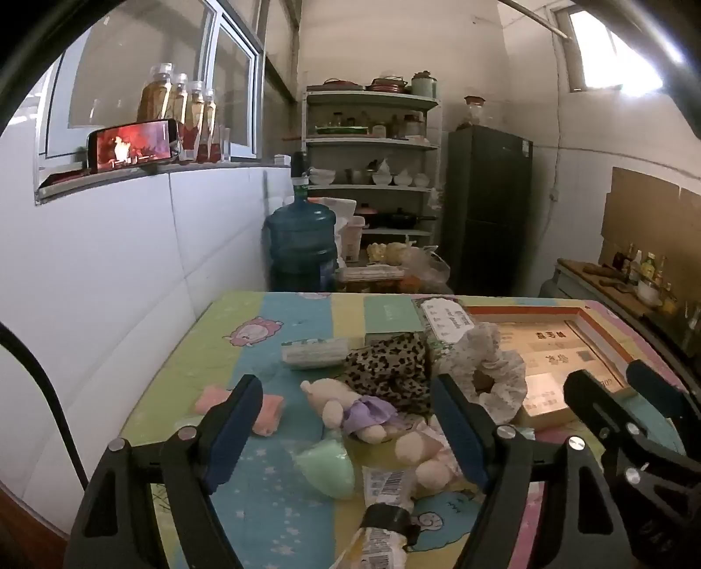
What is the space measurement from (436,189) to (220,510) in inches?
81.27

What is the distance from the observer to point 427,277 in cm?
111.2

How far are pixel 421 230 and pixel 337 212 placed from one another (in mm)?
960

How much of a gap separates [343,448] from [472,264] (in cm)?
200.8

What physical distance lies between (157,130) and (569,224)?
222.1cm

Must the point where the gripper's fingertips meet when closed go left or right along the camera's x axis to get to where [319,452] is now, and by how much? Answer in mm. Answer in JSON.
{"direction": "left", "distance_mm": 22}

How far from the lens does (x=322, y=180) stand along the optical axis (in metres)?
1.804

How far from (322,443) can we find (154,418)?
21.0cm

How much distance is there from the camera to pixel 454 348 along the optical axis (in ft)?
0.796

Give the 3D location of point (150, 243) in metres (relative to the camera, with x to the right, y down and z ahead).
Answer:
(-0.287, -0.091, 0.307)

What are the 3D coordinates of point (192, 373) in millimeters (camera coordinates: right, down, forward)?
(-207, 90, 308)

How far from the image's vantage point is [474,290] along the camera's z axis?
6.584 ft

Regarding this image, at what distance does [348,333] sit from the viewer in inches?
15.48

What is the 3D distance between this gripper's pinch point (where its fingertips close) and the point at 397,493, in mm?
104

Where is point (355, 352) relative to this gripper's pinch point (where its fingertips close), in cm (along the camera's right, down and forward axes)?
(0.7, 1.4, 14.4)

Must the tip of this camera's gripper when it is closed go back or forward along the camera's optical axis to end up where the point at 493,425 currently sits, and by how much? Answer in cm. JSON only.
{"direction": "back", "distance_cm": 5.7}

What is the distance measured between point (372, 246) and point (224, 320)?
1.310 m

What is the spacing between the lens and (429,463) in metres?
0.155

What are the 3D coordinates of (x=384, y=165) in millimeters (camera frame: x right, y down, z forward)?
(261, -1024, 1757)

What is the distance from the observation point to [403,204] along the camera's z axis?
2085 mm

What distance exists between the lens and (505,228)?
1.751 meters

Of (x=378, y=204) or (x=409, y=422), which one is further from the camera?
(x=378, y=204)

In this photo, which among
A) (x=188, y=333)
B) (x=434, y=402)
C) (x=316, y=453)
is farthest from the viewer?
(x=188, y=333)

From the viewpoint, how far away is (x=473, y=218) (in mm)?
1741

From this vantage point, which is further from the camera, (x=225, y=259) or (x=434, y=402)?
(x=225, y=259)

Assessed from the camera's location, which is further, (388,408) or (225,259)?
(225,259)

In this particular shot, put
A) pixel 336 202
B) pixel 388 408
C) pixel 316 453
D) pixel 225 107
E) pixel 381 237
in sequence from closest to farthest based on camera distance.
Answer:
pixel 316 453, pixel 388 408, pixel 225 107, pixel 336 202, pixel 381 237
